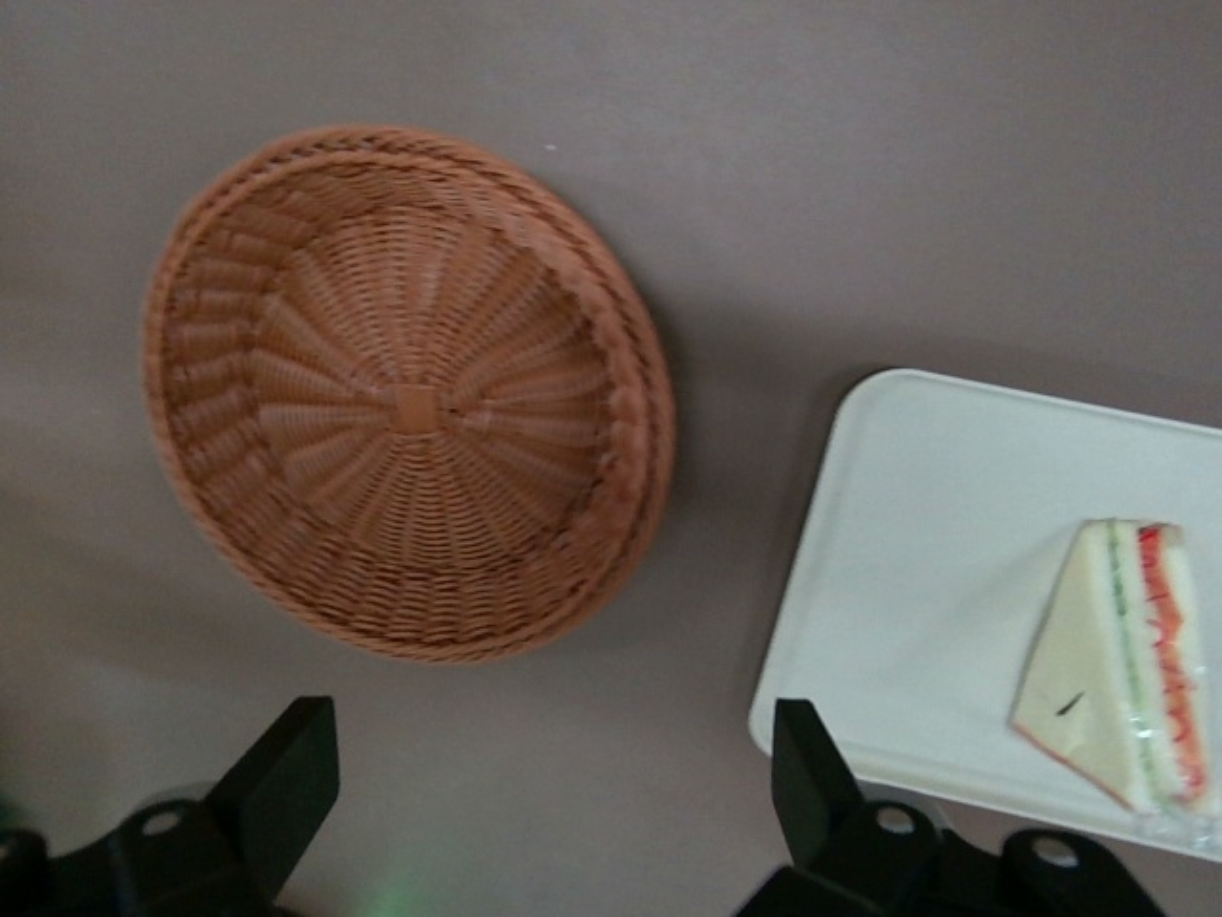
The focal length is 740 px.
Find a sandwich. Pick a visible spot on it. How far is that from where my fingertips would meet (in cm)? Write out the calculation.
Where the fingertips would meet: at (561, 705), depth: about 16.3 cm
Sandwich: at (1127, 660), depth: about 37.7 cm
Forward = object depth - fingertip depth = 37.7 - 16.3 = 21.4 cm
Right of the fingertips: about 27.4 cm
Down from the fingertips: about 4.6 cm
Distance = sqrt(forward^2 + right^2 + down^2) = sqrt(21.4^2 + 27.4^2 + 4.6^2) = 35.1 cm
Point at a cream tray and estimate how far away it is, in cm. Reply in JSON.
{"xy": [917, 554], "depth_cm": 43.1}
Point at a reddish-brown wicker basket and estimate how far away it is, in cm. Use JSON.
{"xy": [411, 390], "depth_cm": 43.2}
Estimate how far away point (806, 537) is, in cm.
43.6
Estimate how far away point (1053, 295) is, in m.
0.376
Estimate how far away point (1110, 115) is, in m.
0.346
